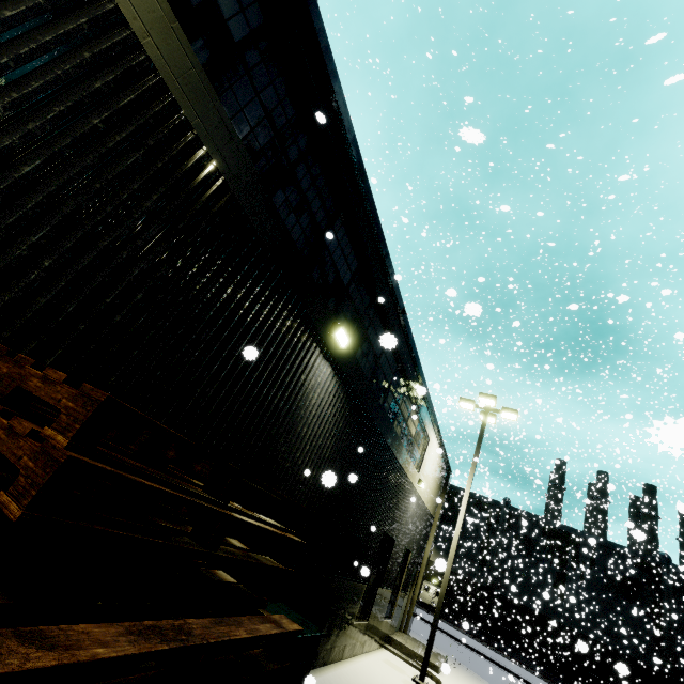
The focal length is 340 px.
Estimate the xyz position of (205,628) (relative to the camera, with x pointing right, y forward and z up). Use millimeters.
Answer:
(-619, 1555, -1304)

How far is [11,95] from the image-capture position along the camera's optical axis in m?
2.31

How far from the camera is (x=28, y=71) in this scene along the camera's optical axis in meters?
2.37

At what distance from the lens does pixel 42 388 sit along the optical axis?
1.41m

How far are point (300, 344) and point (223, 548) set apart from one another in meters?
3.74

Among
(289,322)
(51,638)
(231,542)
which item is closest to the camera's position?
(51,638)

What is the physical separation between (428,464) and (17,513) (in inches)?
593

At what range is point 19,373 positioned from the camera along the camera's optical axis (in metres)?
1.53

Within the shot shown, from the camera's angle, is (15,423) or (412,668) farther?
(412,668)

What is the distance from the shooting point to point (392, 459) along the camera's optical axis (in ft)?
34.2

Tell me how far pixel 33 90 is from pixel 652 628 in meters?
60.9

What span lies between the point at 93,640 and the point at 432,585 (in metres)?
57.2

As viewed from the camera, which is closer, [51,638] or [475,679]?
[51,638]

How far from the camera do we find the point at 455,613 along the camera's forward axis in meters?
44.0

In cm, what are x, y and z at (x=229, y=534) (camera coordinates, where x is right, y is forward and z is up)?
(-89, 271, -153)

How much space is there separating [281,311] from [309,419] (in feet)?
7.06

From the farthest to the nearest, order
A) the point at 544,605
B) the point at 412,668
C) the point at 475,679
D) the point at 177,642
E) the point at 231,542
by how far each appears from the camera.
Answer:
the point at 544,605, the point at 475,679, the point at 412,668, the point at 231,542, the point at 177,642

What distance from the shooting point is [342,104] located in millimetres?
5254

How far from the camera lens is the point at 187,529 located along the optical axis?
2.16m

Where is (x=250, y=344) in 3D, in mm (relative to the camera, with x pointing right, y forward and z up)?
(-1224, 4582, -36)

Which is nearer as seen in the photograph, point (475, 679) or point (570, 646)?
point (475, 679)

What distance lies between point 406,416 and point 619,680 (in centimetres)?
5010

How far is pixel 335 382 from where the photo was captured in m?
6.68
